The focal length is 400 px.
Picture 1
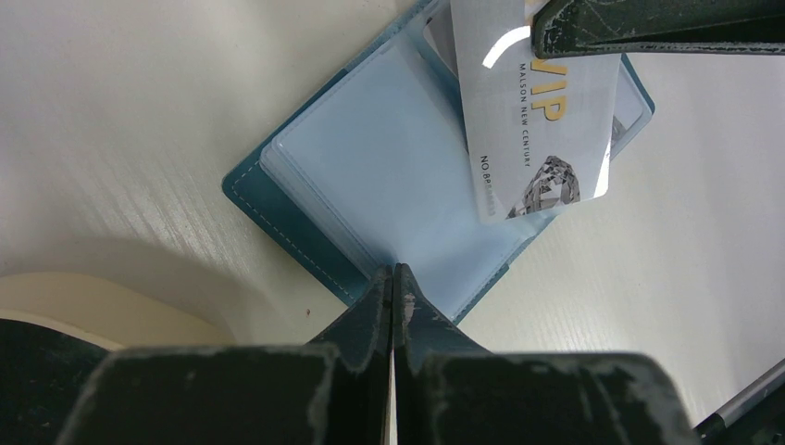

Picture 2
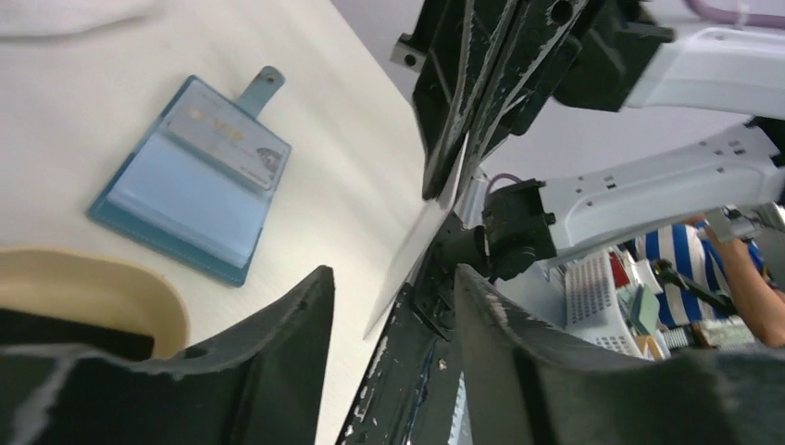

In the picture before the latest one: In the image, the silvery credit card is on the right.
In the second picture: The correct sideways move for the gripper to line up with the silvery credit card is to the left.
